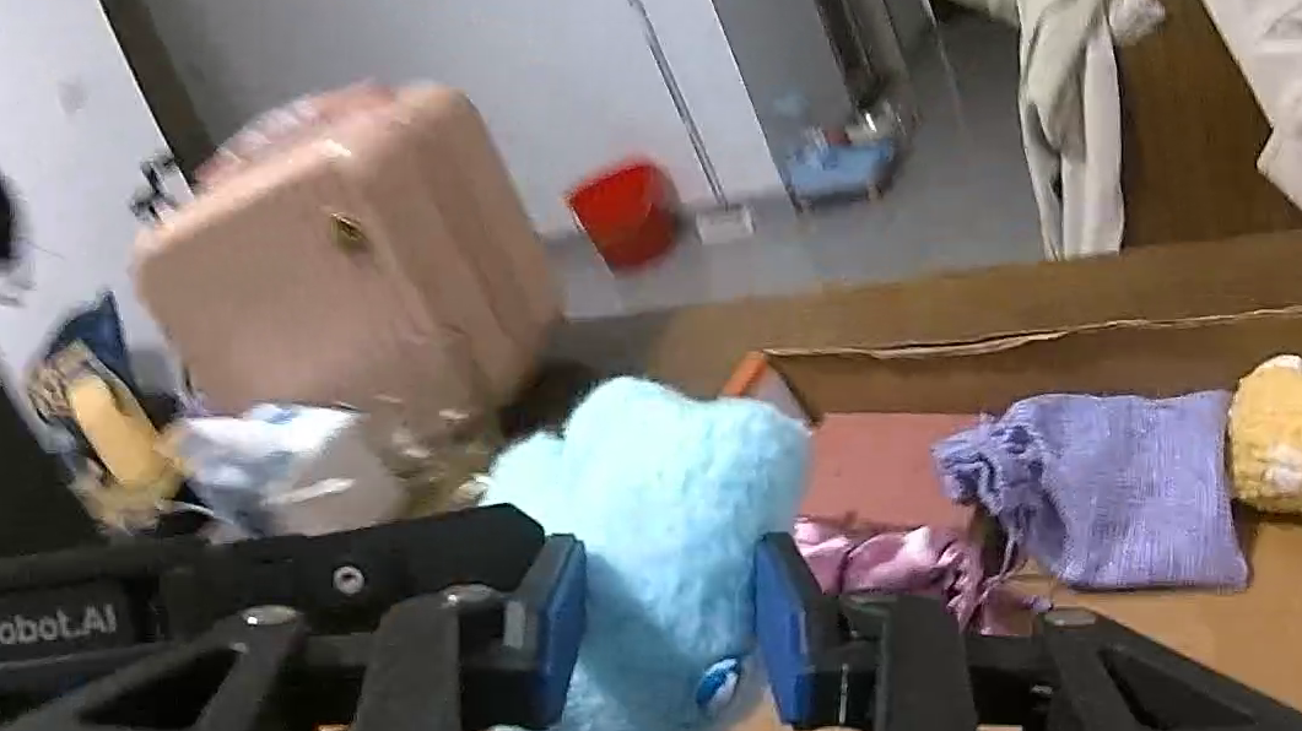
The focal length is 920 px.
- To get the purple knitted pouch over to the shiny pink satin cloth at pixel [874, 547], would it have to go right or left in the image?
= left
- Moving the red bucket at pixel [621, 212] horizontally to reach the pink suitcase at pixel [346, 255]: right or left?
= left
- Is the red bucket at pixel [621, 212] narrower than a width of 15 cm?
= Nope.
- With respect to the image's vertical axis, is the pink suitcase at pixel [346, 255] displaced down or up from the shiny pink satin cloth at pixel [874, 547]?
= up
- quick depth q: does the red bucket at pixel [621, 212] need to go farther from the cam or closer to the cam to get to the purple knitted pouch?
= closer
